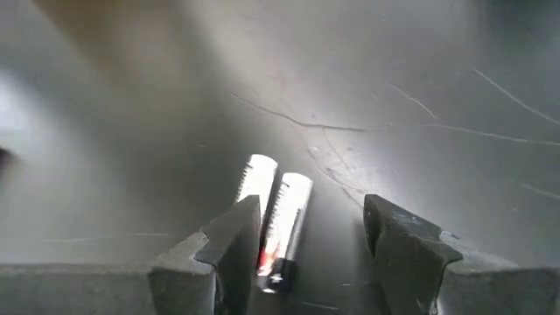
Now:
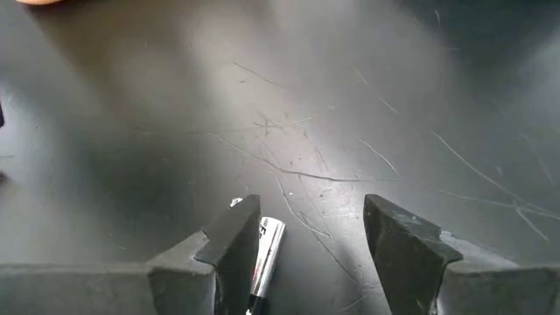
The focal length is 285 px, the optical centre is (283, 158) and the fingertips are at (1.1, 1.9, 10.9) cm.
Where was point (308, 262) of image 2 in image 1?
[339, 220]
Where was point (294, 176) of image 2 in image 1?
[317, 129]
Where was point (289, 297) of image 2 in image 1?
[316, 261]
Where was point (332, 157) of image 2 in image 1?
[359, 106]
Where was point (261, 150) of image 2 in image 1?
[277, 105]
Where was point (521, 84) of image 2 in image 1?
out of view
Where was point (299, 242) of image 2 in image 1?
[327, 200]
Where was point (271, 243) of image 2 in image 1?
[300, 202]
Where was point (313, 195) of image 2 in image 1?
[340, 148]
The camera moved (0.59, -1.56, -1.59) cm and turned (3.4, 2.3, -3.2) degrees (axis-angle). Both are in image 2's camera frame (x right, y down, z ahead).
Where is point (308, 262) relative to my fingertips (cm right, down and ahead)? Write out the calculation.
Same point in image 1: (339, 220)
Lens distortion: small
With the camera's turn undone = (339, 220) rotated by (-3.4, -2.3, 3.2) degrees = (324, 240)
Parallax in y = 240 − 262 = -22 px
Pixels from centre = 240 − 158 = 82 px
Depth = (focal length × move down − pixels from centre × move ahead) ÷ parallax = (285 × (-1.56) − 82 × (-1.59)) ÷ (-22) = (-444.6 − (-130.38)) ÷ (-22) = -314.22 ÷ (-22) = 14.3 cm
Right of the camera = (x − centre x) × depth ÷ focal length = (308 − 283) × 14.3 ÷ 285 = 1.3 cm
Down from the camera = (y − centre y) × depth ÷ focal length = (262 − 158) × 14.3 ÷ 285 = 5.2 cm
From the fingertips = (right, down, depth) − fingertips = (1.3, 5.2, 14.3) − (1.1, 1.9, 10.9) = (0.2, 3.3, 3.4) cm
Would the fingertips close on that exact spot? no
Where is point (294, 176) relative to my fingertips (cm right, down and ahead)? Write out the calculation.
Same point in image 1: (317, 129)
Lens distortion: small
With the camera's turn undone = (317, 129) rotated by (-3.4, -2.3, 3.2) degrees = (306, 148)
Parallax in y = 148 − 176 = -28 px
Pixels from centre = 148 − 158 = -10 px
Depth = (focal length × move down − pixels from centre × move ahead) ÷ parallax = (285 × (-1.56) − (-10) × (-1.59)) ÷ (-28) = (-444.6 − 15.9) ÷ (-28) = -460.5 ÷ (-28) = 16.4 cm
Right of the camera = (x − centre x) × depth ÷ focal length = (294 − 283) × 16.4 ÷ 285 = 0.6 cm
Down from the camera = (y − centre y) × depth ÷ focal length = (176 − 158) × 16.4 ÷ 285 = 1.0 cm
From the fingertips = (right, down, depth) − fingertips = (0.6, 1.0, 16.4) − (1.1, 1.9, 10.9) = (-0.5, -0.9, 5.5) cm
Would the fingertips close on that exact spot? no
